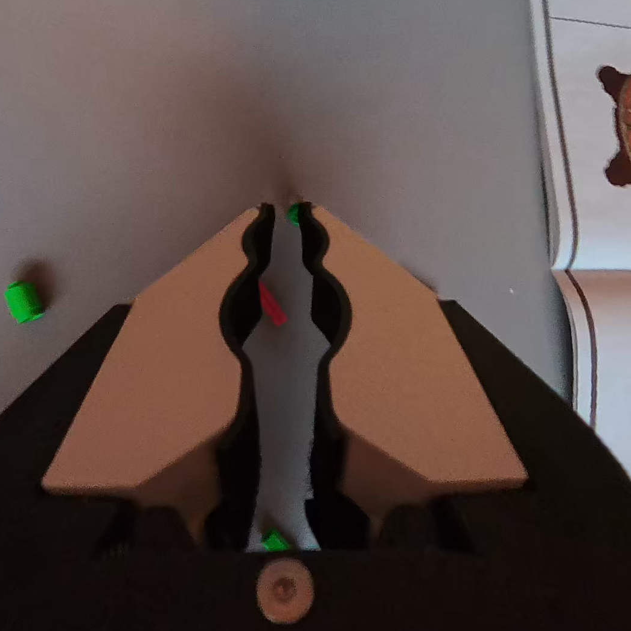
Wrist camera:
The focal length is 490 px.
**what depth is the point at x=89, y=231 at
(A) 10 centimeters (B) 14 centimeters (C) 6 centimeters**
(B) 14 centimeters

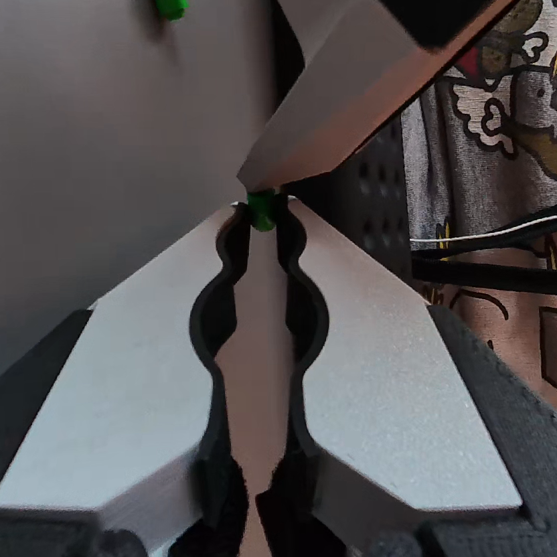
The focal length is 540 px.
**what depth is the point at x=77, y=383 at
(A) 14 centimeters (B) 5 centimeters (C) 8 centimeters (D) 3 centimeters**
(C) 8 centimeters

